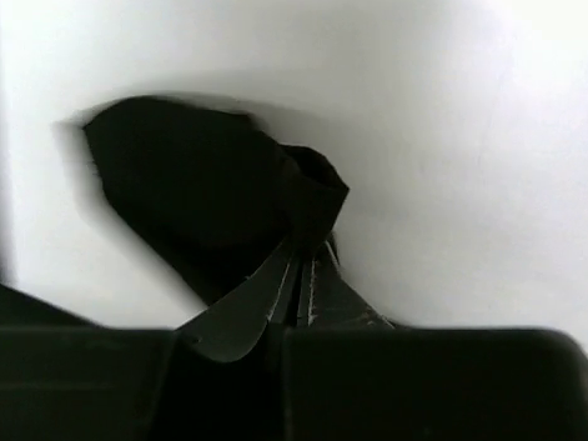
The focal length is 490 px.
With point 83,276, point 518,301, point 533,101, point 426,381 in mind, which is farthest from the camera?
point 83,276

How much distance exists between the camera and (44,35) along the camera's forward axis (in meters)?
0.206

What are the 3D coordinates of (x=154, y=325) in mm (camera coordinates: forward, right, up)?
(270, -75, -56)

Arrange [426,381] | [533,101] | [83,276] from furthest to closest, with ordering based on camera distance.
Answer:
[83,276]
[533,101]
[426,381]

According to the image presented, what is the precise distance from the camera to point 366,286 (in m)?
0.227

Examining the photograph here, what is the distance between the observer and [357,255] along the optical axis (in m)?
0.221

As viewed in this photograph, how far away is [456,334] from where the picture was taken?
3.3 centimetres

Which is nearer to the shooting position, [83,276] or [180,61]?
[180,61]

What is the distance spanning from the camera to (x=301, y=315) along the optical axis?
0.291 ft

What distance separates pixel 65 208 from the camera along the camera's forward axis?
24.7 cm

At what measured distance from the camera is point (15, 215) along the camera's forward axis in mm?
257

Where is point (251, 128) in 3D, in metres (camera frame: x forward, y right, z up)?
(0.200, -0.017, 0.038)

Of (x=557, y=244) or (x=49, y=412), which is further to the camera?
(x=557, y=244)

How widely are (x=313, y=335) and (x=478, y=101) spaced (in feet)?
0.543

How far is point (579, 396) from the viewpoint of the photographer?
3.1 centimetres

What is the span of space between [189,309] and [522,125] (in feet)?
0.593

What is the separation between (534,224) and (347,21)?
0.110 meters

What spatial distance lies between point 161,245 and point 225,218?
0.038m

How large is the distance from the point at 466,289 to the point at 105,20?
0.190 metres

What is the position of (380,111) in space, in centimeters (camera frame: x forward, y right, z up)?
(18.7, 3.4, 4.2)

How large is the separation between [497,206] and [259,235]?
99mm

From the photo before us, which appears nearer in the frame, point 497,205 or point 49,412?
point 49,412

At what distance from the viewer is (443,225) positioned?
0.204m
